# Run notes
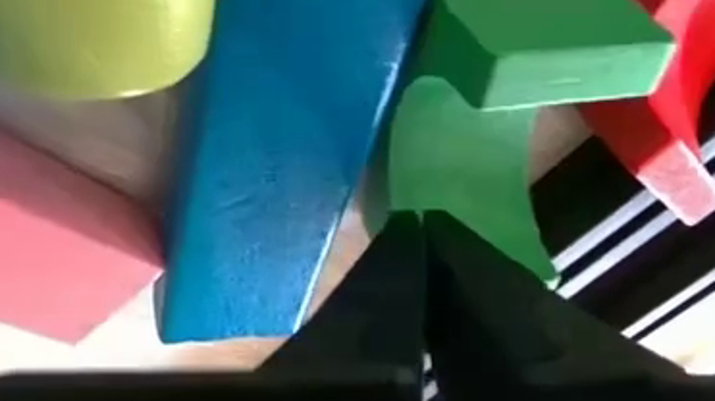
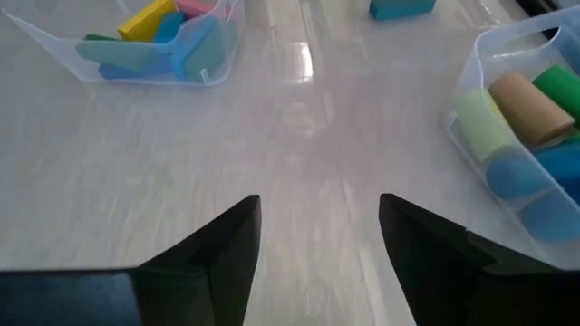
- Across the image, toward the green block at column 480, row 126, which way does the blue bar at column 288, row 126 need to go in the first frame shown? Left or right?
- right
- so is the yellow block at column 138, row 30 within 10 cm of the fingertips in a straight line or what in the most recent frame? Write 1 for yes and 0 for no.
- 0
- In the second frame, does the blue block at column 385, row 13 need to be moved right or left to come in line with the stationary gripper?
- left
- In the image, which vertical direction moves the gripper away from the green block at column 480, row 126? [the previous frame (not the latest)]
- down
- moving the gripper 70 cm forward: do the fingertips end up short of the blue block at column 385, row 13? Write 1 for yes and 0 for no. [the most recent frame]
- 0
